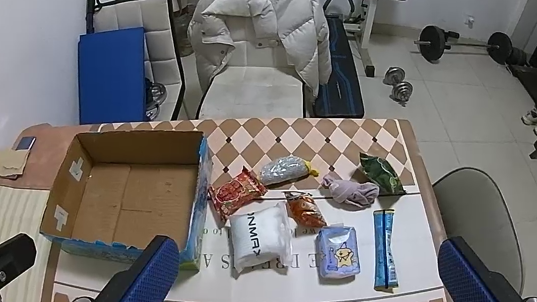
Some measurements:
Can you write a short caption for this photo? Several packaged items and a cardboard box sit on a patterned table, with chairs and exercise weights behind it.
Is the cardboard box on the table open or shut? The cardboard box is open.
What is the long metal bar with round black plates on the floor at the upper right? It is a barbell.
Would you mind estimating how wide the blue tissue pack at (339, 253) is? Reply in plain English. For the blue tissue pack at (339, 253), the width is 8.7 centimeters.
